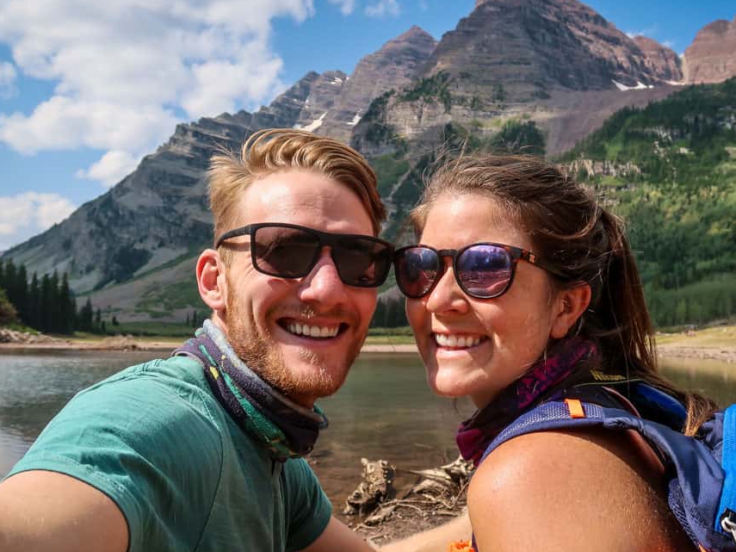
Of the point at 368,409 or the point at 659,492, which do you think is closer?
the point at 659,492

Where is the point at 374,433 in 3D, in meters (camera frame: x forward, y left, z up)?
(15.79, -0.18, -4.40)

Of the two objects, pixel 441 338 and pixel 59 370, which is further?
pixel 59 370

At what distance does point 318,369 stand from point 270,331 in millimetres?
282

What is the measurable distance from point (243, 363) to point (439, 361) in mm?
786

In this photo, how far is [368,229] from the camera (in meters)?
3.01

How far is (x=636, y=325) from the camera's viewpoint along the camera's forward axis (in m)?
2.52

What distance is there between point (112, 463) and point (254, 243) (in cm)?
134

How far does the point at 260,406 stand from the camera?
221 cm

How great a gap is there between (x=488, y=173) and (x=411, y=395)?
2441cm

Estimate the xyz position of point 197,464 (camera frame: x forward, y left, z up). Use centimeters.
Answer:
(175, 52, -57)

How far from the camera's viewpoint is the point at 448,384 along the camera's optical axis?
222 centimetres

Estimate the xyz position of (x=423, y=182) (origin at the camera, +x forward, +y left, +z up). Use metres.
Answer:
(3.16, -0.31, 0.51)

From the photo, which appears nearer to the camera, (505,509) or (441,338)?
(505,509)

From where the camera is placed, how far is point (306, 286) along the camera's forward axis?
2.62 meters

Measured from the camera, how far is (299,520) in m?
2.80

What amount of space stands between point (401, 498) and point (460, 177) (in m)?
6.43

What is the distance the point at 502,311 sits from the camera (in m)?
2.22

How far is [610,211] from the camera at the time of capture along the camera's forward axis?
2.65 meters

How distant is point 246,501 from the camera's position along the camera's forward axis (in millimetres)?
2032

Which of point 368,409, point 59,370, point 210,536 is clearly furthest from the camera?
point 59,370

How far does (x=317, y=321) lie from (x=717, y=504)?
1.71 meters

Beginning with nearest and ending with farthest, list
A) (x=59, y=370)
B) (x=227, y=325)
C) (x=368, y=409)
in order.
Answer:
(x=227, y=325) → (x=368, y=409) → (x=59, y=370)
